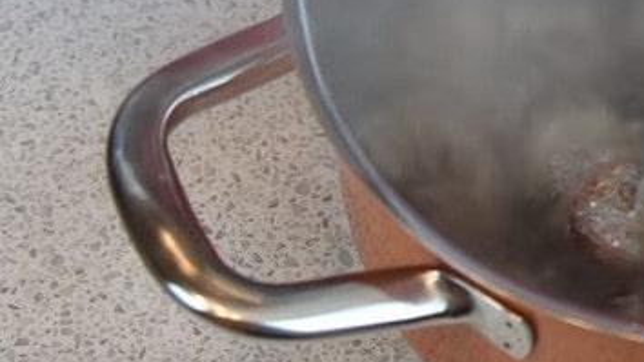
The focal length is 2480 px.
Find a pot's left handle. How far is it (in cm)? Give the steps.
Location: (204, 264)
Endpoints: (120, 111), (524, 355)
Apparent size = √((524 − 120)² + (355 − 111)²) = 472 px
True size ≈ 11.4 cm
Depth = focal length × true size ÷ apparent size = 2480 × 11.4 ÷ 472 = 59.9 cm
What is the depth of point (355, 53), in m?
0.727
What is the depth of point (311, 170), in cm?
75.3
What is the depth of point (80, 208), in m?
0.747
